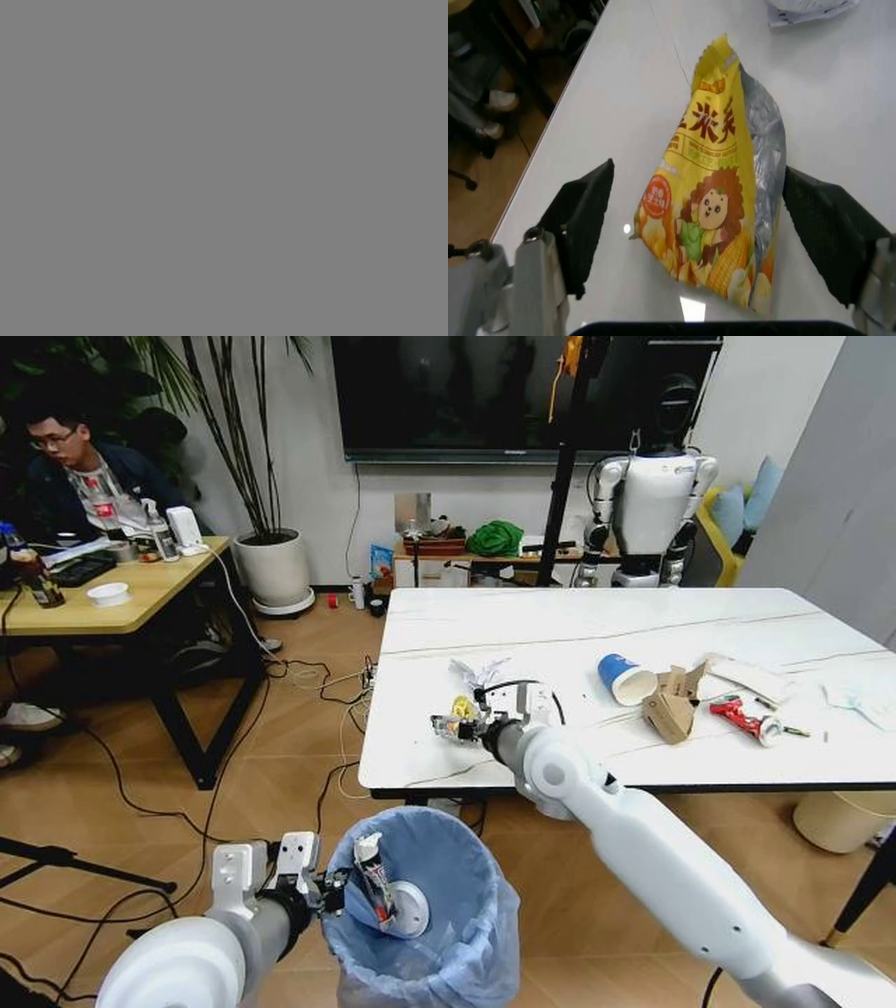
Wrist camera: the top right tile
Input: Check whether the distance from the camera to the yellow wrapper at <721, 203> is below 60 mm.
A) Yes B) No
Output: B
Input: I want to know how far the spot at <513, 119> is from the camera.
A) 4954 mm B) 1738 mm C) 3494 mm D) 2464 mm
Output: B
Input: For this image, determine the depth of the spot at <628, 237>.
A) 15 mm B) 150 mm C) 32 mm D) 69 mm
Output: B
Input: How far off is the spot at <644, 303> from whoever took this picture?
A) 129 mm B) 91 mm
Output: A
